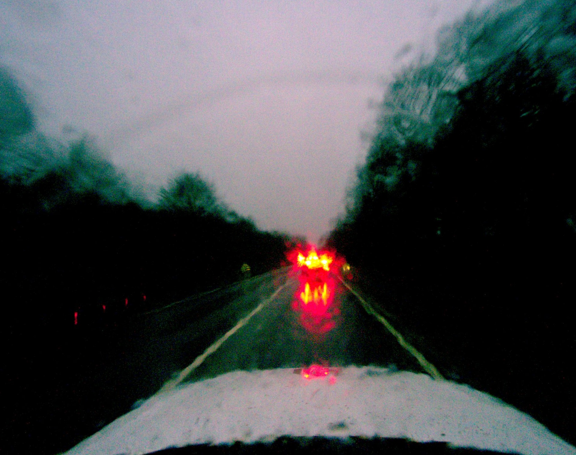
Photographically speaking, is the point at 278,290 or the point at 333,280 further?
the point at 333,280

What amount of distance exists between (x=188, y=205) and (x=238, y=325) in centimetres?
2717

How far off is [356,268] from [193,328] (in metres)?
18.8

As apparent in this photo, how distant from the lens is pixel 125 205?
22569mm

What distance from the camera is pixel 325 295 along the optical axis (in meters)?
20.8

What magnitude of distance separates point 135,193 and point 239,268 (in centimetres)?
917

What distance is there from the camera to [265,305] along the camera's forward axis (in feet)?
30.3

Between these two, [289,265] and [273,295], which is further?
[289,265]

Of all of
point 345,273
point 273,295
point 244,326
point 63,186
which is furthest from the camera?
point 345,273

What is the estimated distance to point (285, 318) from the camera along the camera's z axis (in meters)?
7.05

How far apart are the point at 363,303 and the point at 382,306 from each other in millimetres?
827

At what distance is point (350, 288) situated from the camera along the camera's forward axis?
45.0 feet

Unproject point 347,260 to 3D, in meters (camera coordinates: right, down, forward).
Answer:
(4.89, 2.70, 23.71)

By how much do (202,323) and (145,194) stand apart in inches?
734

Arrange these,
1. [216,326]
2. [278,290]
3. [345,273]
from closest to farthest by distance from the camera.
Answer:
[216,326] → [278,290] → [345,273]

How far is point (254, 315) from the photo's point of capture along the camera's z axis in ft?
26.6

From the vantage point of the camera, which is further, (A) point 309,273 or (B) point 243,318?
(A) point 309,273

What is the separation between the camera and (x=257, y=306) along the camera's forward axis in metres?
8.73

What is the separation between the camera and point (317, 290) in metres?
20.8

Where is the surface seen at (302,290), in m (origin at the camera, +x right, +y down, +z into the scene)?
(1.06, 4.49, 20.90)

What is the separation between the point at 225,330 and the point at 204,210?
3045 centimetres

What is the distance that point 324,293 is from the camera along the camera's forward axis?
20.8 meters

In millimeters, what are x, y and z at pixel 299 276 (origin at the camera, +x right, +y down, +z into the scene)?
(900, 3533, 21141)
